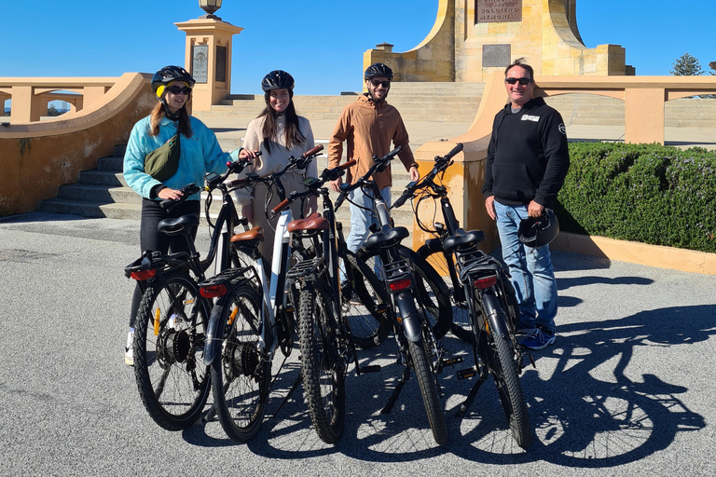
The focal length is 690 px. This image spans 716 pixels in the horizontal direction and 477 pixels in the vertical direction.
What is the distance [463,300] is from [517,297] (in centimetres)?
64

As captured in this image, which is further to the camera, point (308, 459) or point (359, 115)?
point (359, 115)

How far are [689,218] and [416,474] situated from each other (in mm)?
5338

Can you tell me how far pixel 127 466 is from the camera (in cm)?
311

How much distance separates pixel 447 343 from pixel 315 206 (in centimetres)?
133

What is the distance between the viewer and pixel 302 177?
4875 mm

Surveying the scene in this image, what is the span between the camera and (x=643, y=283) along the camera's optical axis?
655 centimetres

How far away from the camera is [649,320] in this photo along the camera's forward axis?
211 inches

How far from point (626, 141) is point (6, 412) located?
8.60 meters

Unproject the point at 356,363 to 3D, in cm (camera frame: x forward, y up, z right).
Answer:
(369, -67, -1)

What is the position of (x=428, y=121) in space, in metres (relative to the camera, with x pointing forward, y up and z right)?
(16.59, 2.83, 1.70)

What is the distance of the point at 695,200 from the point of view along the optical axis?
23.3ft

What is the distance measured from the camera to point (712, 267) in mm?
6832

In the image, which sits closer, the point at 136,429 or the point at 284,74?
the point at 136,429

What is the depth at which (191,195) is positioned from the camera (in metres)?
4.20

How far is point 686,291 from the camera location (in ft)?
20.5

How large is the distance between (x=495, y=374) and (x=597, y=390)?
948 mm

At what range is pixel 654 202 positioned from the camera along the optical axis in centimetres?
735

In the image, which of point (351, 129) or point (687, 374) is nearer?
point (687, 374)

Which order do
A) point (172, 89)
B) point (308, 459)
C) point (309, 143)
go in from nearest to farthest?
point (308, 459) < point (172, 89) < point (309, 143)

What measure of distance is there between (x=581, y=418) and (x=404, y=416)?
36.5 inches

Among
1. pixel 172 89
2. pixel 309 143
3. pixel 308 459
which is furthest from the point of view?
pixel 309 143

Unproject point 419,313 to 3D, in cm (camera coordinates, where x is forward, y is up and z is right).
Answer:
(355, -39, 32)
